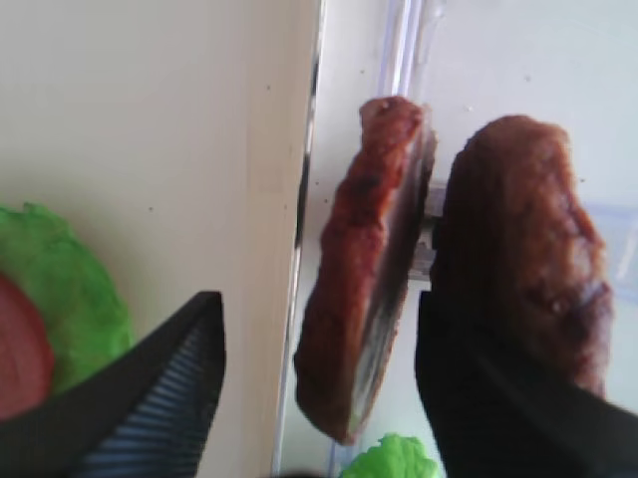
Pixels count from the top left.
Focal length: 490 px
Which sits closer to the camera, the surface at <372, 420> or the surface at <519, 81>, in this frame?

The surface at <519, 81>

I want to know how far the surface at <169, 377> is from the camera. Roughly is fine. Spell it out.

Eight centimetres

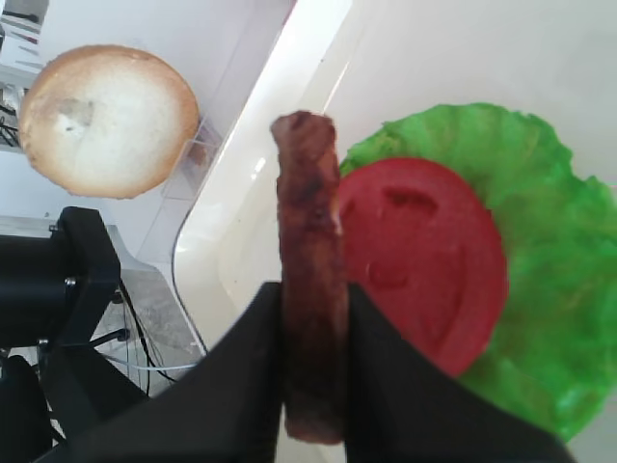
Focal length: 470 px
Which sits closer to the camera, the surface at <474, 416> or the surface at <236, 297>, in this frame?

The surface at <474, 416>

I want to know how far the surface at <86, 228> is from the camera. Roughly is fine. Spell it out.

Forty-four centimetres

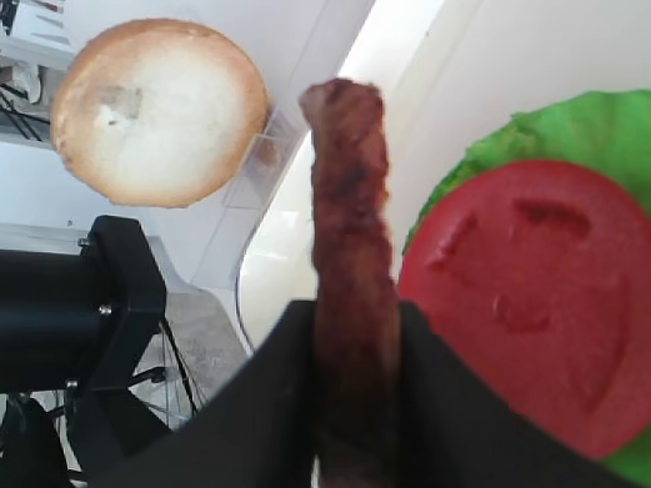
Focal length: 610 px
Which sits closer to the camera, the surface at <582, 221> or the surface at <441, 71>, in this frame?

The surface at <582, 221>

I want to know how far the surface at <550, 3> is from the camera. Roughly is fine. Spell it out.

Twenty centimetres

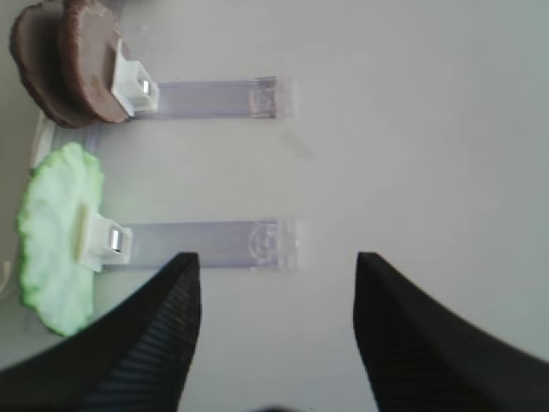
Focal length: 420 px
Which sits closer to the camera, the surface at <243, 265> or the surface at <467, 344>, in this frame?

The surface at <467, 344>

I want to know how far the surface at <209, 277> is from the camera. Roughly is fine. Spell it out.

Thirty-one centimetres

